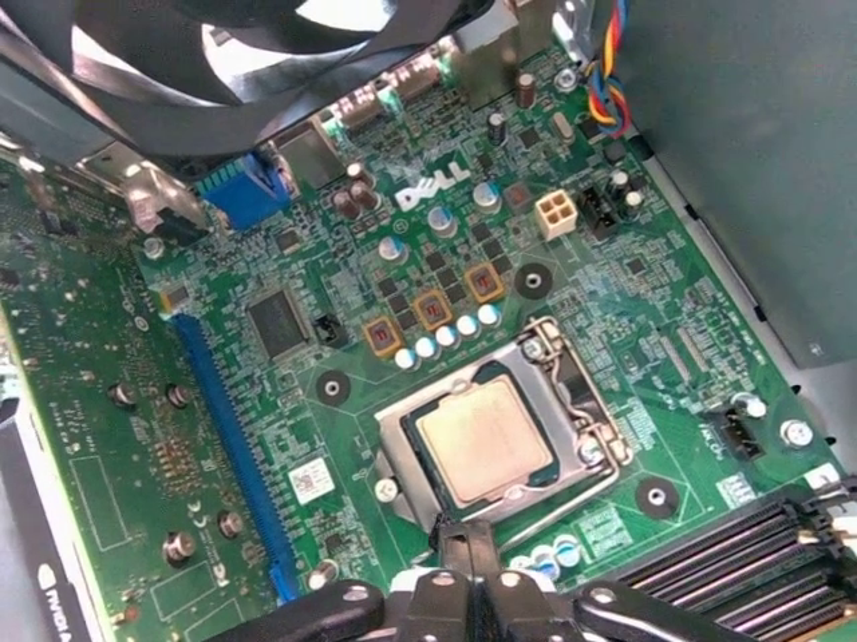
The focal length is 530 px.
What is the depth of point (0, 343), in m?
0.119
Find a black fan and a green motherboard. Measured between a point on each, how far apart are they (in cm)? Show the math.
Black fan: at (174, 110), depth ≈ 12.6 cm
Green motherboard: at (667, 348), depth ≈ 16.7 cm
Gap in the image plane ≈ 14.9 cm
Depth gap = 16.7 − 12.6 = 4.1 cm
Distance = √(gap in the image plane² + depth gap²) = √(14.9² + 4.1²) = 15.5 cm
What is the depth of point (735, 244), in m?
0.168
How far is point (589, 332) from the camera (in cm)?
17.1
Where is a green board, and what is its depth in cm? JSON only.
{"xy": [143, 471], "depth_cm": 13.5}
